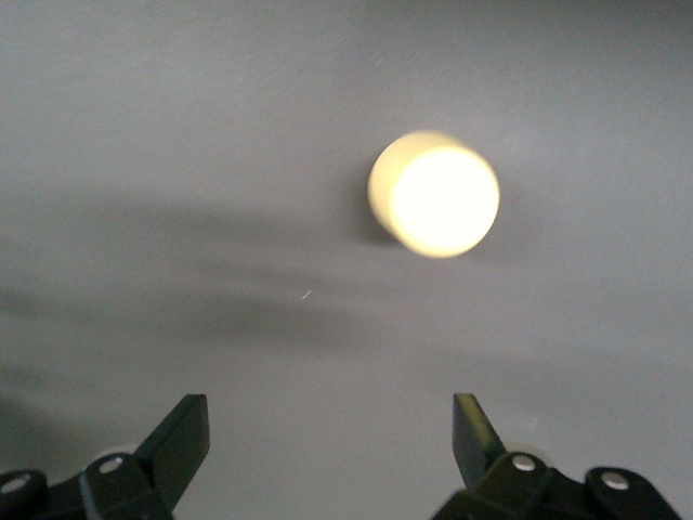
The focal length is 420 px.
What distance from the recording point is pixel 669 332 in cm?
32.4

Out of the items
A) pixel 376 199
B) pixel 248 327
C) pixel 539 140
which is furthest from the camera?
pixel 248 327

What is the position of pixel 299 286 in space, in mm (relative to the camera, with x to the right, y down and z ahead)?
(-38, 19, 321)

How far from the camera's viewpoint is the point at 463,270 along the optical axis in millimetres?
315

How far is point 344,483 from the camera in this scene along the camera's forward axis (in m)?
0.367

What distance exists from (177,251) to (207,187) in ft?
0.181

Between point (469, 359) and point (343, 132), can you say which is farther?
point (469, 359)

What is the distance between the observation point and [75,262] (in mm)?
320

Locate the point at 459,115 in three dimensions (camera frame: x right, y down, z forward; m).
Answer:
(0.076, -0.101, 0.287)

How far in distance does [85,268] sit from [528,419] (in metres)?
0.377

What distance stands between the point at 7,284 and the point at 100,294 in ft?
0.242

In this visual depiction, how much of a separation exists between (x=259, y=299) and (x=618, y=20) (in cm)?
31.2

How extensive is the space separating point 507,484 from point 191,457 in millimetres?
99

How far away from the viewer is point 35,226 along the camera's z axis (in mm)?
314

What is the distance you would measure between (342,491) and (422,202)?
0.923ft

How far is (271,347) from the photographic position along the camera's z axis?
0.335 meters

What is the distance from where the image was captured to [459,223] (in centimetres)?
22.3

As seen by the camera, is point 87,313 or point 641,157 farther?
point 87,313

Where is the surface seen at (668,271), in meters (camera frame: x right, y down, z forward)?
(0.240, 0.007, 0.312)

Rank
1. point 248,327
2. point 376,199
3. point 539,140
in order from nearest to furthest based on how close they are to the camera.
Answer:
point 376,199 < point 539,140 < point 248,327

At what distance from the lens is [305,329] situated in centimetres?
33.0

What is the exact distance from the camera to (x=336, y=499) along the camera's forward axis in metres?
0.371

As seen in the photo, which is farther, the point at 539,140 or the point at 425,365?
the point at 425,365
